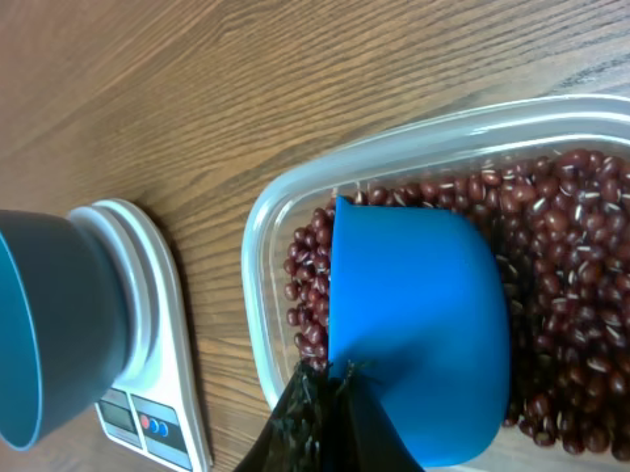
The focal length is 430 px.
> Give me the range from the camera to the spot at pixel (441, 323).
That's 0.104 meters.
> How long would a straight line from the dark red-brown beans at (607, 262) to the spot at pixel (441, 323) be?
Estimated: 0.059 meters.
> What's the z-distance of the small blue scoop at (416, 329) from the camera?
0.103 meters or so.
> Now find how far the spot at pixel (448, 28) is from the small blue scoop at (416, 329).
They're about 0.143 meters apart.
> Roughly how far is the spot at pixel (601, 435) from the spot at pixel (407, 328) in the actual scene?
I get 0.073 meters.
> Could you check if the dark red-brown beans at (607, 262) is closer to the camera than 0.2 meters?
yes
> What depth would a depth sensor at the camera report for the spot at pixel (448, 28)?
Roughly 0.182 meters.
